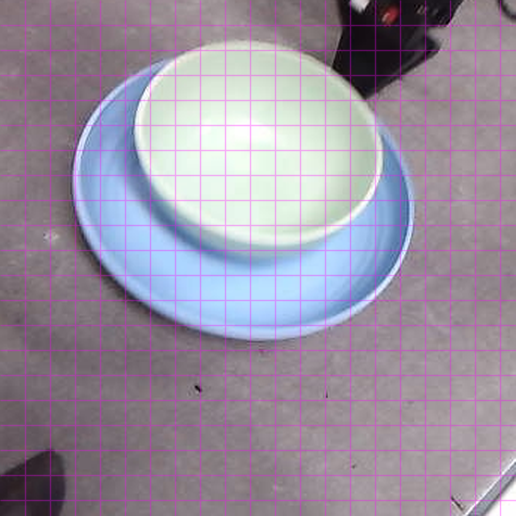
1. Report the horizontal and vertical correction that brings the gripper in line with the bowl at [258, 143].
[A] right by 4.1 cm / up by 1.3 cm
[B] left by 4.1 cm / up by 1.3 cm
[B] left by 4.1 cm / up by 1.3 cm
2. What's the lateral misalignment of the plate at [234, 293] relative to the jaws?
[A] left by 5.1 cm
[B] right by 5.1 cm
[A] left by 5.1 cm
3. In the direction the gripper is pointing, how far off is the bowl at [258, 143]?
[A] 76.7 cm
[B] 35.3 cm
[B] 35.3 cm
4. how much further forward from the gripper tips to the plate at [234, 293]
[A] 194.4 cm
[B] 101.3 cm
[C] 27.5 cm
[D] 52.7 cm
[C] 27.5 cm
